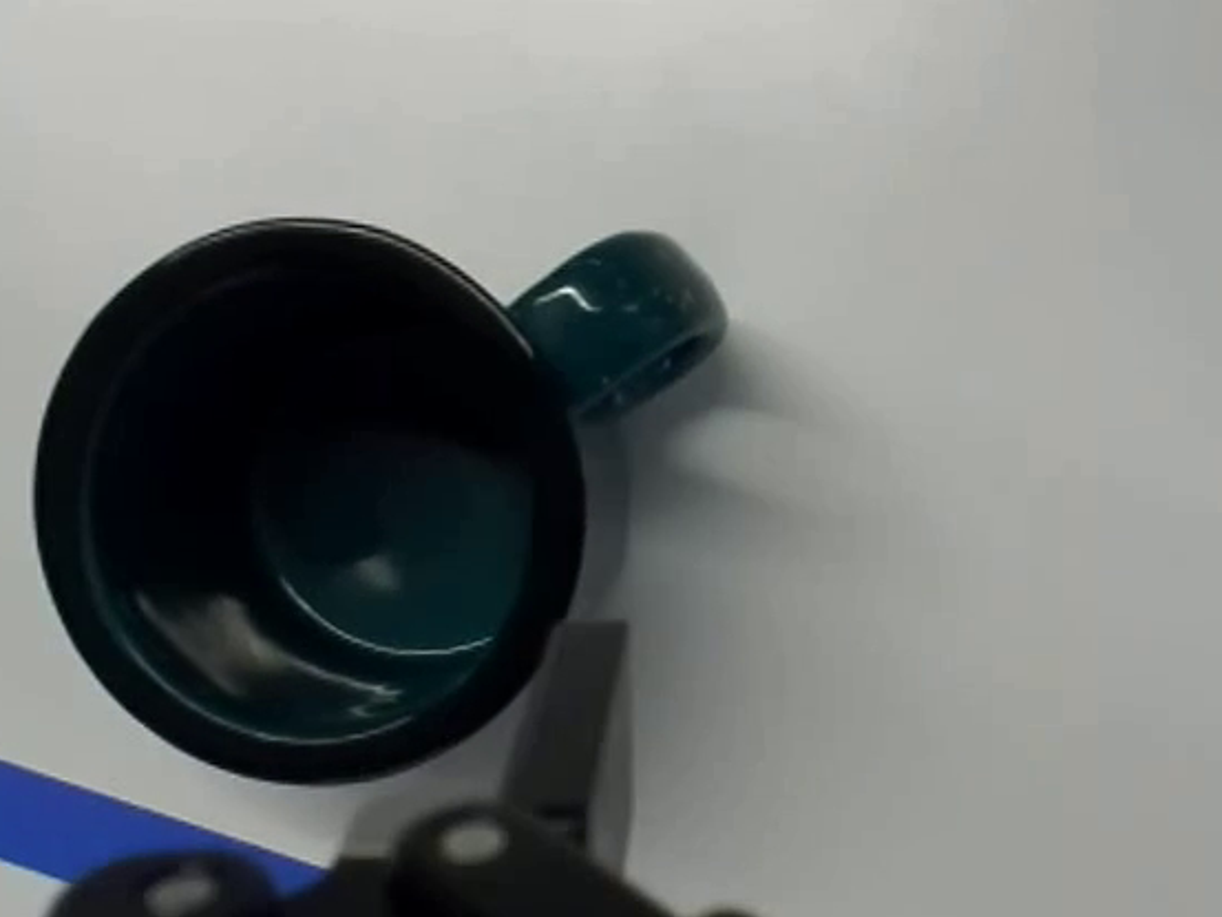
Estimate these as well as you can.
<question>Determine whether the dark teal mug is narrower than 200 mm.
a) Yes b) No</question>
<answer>a</answer>
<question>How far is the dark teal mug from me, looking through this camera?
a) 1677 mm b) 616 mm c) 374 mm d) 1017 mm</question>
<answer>c</answer>
